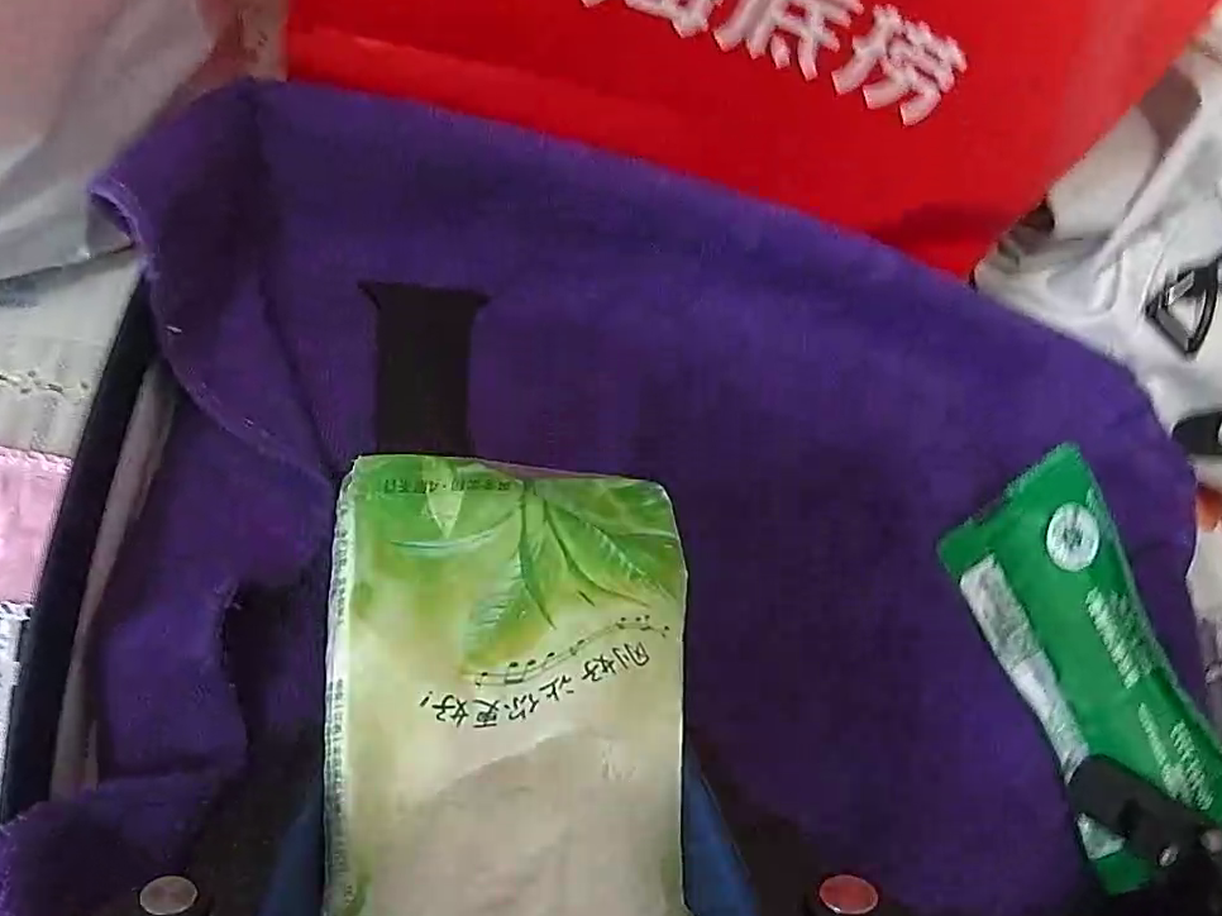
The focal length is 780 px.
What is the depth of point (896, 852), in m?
0.166
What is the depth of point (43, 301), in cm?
16.6
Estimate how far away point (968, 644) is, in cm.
19.4
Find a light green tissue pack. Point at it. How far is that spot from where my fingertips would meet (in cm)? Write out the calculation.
Where the fingertips would meet: pixel (502, 752), depth ≈ 13.1 cm
Light green tissue pack: pixel (505, 620), depth ≈ 11.2 cm
Ahead = object depth - fingertip depth = 11.2 - 13.1 = -1.9 cm
Right of the fingertips ≈ 0.0 cm
Down from the fingertips ≈ -2.4 cm
Total distance = √(ahead² + right² + down²) = √((-1.9)² + 0.0² + (-2.4)²) = 3.1 cm
